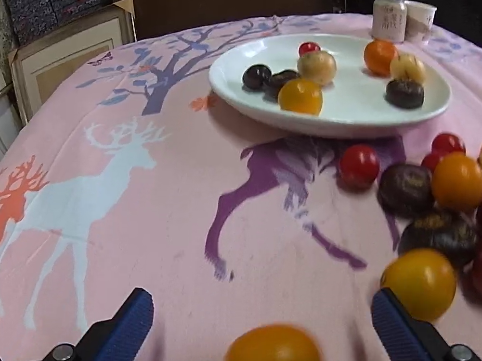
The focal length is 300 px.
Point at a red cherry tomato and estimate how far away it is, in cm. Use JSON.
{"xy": [360, 166], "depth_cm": 18.7}
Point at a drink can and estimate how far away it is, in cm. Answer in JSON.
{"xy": [390, 12], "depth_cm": 40.3}
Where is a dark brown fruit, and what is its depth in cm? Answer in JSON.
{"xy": [406, 185], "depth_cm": 17.5}
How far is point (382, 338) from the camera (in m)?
0.102
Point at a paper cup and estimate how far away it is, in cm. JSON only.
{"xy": [419, 23], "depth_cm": 41.9}
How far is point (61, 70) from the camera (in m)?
0.949
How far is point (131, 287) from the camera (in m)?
0.157
